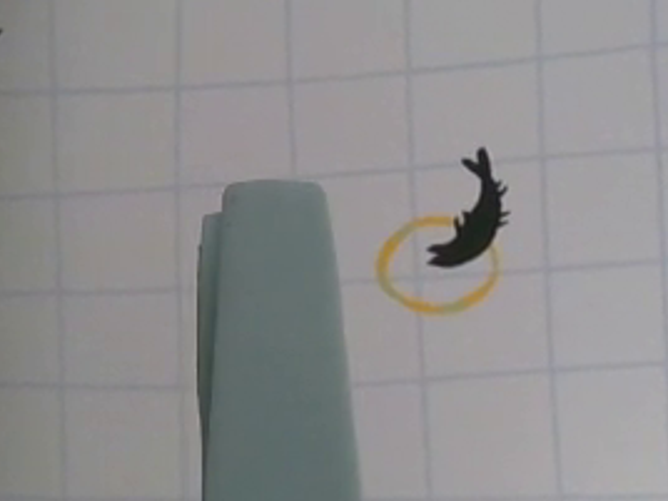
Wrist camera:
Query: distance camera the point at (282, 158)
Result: Its depth is about 68.6 centimeters.
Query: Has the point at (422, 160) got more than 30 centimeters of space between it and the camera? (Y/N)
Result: Y
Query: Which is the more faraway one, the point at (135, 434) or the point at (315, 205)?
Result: Looks like the point at (135, 434).
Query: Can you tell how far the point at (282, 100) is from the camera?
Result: Close to 68.9 centimeters.
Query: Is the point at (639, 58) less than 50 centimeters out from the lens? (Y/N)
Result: N
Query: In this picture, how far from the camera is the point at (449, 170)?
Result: Roughly 67.5 centimeters.
